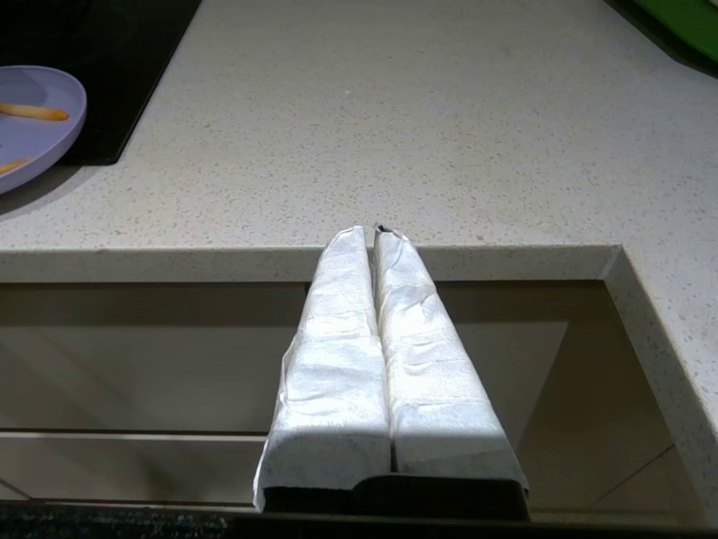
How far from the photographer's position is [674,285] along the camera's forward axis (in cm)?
30.3

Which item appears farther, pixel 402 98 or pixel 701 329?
pixel 402 98

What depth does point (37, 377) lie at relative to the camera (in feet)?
1.394

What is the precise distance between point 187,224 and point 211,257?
0.036m

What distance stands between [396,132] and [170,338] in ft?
0.834

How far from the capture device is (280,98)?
451 mm

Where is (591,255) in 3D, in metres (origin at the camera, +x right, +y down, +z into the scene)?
(0.153, -0.009, 0.331)

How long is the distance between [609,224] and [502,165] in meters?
0.089

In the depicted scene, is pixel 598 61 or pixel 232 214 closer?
pixel 232 214

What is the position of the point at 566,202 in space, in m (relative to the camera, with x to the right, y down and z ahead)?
(0.146, -0.047, 0.352)

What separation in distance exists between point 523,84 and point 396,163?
170mm

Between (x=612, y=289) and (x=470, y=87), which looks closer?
(x=612, y=289)

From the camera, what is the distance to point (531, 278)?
34.5cm

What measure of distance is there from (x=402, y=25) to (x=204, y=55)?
22.3 cm

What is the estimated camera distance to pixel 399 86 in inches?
18.14

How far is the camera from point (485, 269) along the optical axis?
33.6 cm

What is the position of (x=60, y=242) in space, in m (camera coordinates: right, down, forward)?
(-0.215, -0.019, 0.330)

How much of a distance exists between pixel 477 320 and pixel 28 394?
43.4cm

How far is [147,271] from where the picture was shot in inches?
13.05

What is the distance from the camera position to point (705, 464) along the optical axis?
25.9 cm

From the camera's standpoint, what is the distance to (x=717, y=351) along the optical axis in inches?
10.81
